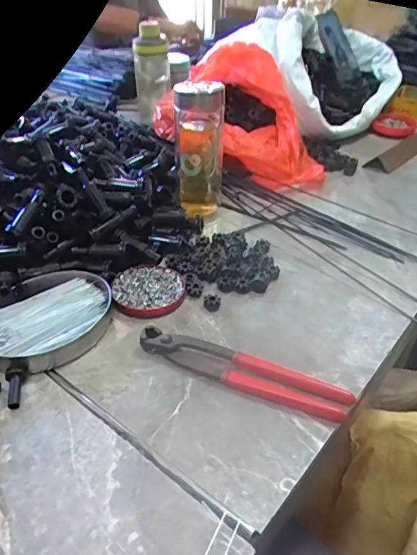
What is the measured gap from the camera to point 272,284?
1.781 ft

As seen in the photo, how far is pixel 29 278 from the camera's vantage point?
49.6cm

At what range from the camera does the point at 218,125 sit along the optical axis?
0.59m

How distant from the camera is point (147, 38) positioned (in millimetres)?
866

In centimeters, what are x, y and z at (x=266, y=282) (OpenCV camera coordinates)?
(6.7, 0.6, 53.5)

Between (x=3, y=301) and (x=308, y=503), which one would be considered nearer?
(x=3, y=301)

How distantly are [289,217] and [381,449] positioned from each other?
31.8 centimetres

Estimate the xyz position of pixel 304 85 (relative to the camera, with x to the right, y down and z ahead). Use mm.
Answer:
(176, -353, 851)

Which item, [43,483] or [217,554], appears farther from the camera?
[43,483]

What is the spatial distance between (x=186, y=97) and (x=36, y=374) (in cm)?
35.7

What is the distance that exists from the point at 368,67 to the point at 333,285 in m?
0.70

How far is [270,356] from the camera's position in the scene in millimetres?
449

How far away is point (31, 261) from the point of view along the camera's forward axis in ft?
1.64

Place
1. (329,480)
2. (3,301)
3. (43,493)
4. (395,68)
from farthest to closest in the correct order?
(395,68) → (329,480) → (3,301) → (43,493)

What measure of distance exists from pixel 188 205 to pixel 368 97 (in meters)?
0.54

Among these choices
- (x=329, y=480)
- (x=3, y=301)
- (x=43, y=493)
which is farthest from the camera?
(x=329, y=480)

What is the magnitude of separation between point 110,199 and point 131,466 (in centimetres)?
33.0

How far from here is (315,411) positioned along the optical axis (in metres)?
0.39

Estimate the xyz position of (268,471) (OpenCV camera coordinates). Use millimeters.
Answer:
(46, 150, 356)

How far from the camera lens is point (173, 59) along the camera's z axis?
3.307 ft

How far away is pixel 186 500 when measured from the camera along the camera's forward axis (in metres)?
0.34

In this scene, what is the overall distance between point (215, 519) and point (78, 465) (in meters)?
0.11

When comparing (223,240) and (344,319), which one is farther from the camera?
(223,240)
